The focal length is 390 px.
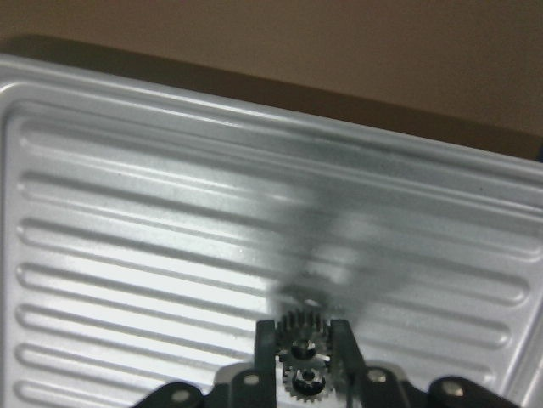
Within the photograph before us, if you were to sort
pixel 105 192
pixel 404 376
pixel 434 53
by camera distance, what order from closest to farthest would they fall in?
pixel 404 376 < pixel 434 53 < pixel 105 192

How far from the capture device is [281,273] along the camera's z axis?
16.1 cm

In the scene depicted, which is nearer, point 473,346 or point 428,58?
point 428,58

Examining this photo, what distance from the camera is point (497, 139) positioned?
0.14 metres

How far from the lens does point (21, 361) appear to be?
0.18 m

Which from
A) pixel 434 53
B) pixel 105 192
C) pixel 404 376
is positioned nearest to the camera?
pixel 404 376

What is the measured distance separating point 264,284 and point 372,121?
0.08 meters

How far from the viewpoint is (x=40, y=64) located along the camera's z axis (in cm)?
14.7

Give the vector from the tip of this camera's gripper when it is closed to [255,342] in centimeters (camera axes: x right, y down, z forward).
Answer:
(-1.8, -1.1, -2.8)

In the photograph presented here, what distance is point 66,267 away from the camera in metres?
0.17

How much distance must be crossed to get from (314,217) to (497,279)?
75 millimetres

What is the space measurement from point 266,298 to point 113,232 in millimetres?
69

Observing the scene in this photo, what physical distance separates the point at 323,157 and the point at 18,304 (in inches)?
5.90

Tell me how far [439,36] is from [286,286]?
10.9cm

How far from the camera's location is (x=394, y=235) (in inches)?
6.03

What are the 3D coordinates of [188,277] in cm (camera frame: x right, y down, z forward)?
(-3.5, 3.1, 16.5)

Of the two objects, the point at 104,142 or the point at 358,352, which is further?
the point at 104,142

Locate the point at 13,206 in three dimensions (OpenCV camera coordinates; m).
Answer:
(-0.109, 0.001, 0.165)

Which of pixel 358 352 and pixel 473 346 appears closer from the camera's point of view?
pixel 358 352

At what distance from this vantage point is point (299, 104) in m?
0.15

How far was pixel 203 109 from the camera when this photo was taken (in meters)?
0.14

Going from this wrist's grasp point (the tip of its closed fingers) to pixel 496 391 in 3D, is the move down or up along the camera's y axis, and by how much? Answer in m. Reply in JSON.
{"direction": "down", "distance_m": 0.021}

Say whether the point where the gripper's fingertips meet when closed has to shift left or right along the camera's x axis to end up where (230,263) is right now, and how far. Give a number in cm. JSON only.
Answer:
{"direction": "left", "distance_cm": 2.9}

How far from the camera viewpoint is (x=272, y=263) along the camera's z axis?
0.16 meters

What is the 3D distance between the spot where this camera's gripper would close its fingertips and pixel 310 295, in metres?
0.02

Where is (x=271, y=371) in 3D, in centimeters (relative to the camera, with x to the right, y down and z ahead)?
(0.0, 4.9, 11.7)

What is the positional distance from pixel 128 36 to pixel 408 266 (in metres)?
0.14
